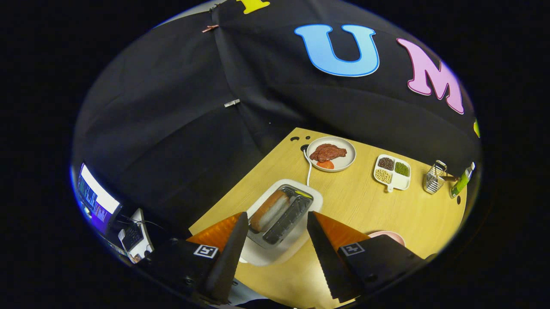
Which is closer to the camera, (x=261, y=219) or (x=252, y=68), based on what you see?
(x=261, y=219)

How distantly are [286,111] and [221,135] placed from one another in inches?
16.76

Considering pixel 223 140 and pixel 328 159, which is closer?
pixel 328 159

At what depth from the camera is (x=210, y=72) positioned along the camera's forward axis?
587mm

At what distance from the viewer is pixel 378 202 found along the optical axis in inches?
13.88

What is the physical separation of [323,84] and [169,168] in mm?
907

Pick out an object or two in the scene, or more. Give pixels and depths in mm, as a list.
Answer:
- bread slice (270, 210): 237 mm

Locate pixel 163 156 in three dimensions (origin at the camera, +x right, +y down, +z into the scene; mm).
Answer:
(-604, -25, 556)

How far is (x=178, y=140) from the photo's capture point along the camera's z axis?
60.4cm

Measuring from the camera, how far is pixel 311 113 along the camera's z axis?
2.224 feet

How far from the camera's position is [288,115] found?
0.785 m

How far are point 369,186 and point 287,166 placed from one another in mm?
337

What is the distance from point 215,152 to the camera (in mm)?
801

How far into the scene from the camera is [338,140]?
23.71 inches

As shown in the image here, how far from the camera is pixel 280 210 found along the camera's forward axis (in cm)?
25.0

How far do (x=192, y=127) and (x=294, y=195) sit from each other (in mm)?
688

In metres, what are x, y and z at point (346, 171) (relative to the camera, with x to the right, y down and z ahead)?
(0.250, 0.050, 0.485)
